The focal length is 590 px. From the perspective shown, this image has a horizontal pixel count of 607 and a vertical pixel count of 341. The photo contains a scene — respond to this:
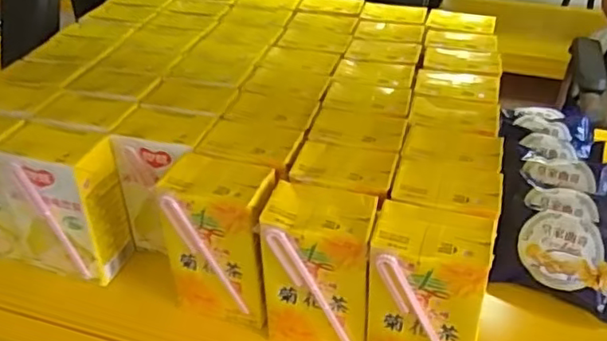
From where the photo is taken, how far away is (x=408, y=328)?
0.338 m

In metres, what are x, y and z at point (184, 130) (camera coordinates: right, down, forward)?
(-0.082, -0.028, 0.409)

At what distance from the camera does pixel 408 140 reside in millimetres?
394

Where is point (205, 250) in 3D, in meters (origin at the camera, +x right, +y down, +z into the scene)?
(-0.061, 0.050, 0.373)

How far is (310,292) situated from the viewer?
0.354 m

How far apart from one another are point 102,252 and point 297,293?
15.3 cm

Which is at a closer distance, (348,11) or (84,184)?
(84,184)

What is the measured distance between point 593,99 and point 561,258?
53.8cm

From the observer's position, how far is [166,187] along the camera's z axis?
360 millimetres

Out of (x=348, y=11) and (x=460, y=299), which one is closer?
(x=460, y=299)

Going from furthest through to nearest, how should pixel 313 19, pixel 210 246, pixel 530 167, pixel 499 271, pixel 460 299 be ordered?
pixel 313 19 > pixel 530 167 > pixel 499 271 > pixel 210 246 > pixel 460 299

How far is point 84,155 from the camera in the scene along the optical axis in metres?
0.391

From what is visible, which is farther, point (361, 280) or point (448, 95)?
point (448, 95)

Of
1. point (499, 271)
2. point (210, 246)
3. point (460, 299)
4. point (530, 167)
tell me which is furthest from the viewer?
point (530, 167)

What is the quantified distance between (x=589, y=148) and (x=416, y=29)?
0.190 m

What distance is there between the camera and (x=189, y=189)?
359 millimetres

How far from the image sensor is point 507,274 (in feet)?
1.369

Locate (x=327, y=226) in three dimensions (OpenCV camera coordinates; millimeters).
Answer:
(14, 31, 331)

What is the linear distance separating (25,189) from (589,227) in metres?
0.389

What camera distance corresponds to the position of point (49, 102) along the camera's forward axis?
44.8 centimetres

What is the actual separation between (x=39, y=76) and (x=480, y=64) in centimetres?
35.8

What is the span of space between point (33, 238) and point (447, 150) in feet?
0.973

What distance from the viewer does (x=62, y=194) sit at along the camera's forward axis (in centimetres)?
39.6
